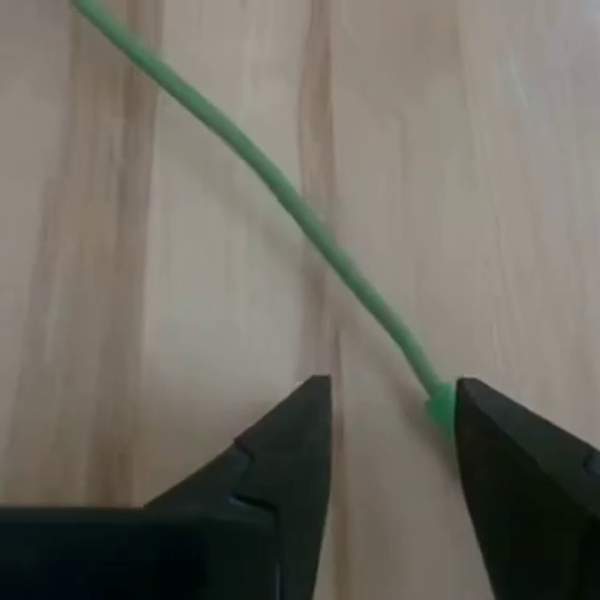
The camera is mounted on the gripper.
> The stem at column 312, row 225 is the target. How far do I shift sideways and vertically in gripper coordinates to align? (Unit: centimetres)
It's 1.9 centimetres left and 2.5 centimetres up in the gripper's frame.
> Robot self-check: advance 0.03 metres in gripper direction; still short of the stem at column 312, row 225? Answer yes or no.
yes
